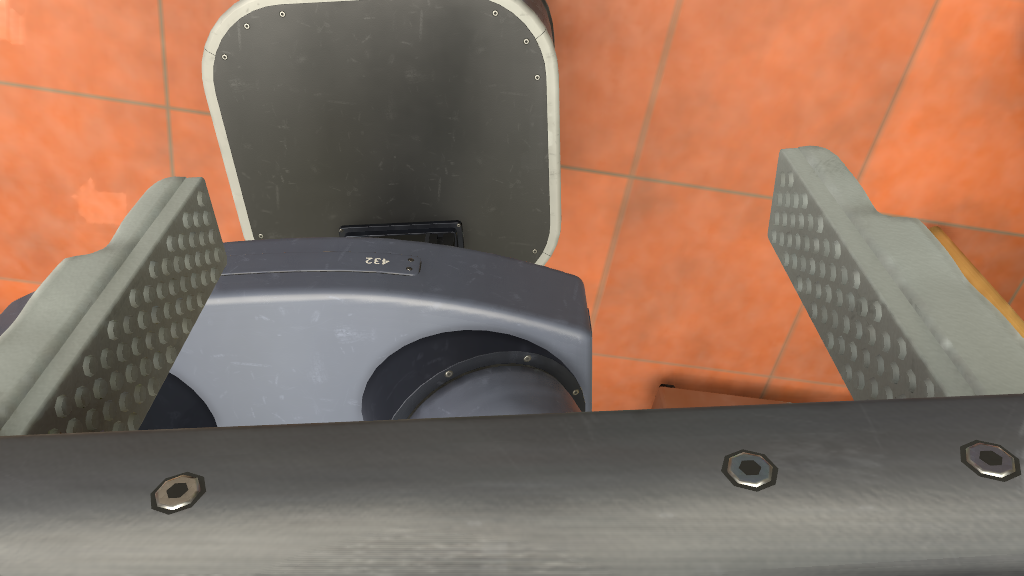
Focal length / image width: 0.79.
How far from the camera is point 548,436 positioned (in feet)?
0.248

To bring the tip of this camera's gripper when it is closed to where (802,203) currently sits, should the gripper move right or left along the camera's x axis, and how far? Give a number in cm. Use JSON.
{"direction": "right", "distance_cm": 5.5}

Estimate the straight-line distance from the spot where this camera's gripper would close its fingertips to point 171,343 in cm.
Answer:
6.5

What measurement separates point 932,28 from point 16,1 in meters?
1.444

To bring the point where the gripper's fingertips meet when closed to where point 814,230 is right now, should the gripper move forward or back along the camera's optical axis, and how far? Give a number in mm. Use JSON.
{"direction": "back", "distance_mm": 24}

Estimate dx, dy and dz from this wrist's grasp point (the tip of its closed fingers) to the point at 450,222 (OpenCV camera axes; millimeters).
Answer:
(-87, -80, 1034)

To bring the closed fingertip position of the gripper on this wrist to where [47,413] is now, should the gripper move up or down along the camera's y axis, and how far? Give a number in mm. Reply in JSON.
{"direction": "down", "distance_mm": 32}

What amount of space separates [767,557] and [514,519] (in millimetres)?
20

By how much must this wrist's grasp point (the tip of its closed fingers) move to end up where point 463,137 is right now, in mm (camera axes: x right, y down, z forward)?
(-63, -192, 966)

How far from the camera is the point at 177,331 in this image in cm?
14.2

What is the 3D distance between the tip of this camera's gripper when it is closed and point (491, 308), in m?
0.407

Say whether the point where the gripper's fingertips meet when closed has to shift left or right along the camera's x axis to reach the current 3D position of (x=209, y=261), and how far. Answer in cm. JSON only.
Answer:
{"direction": "left", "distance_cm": 5.5}

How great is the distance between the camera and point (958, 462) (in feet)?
0.232

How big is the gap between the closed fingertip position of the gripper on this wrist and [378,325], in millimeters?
421

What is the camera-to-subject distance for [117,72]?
4.370ft

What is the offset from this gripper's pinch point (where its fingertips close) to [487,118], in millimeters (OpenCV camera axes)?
(-30, -216, 951)

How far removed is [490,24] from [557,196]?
0.265 meters

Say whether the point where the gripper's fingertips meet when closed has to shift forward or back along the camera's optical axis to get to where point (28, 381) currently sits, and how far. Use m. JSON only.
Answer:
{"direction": "back", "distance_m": 0.057}

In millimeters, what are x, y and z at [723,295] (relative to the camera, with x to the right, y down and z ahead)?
(412, 15, 1585)

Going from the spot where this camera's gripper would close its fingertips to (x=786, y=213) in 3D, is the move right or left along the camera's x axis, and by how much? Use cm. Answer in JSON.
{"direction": "right", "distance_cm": 5.6}
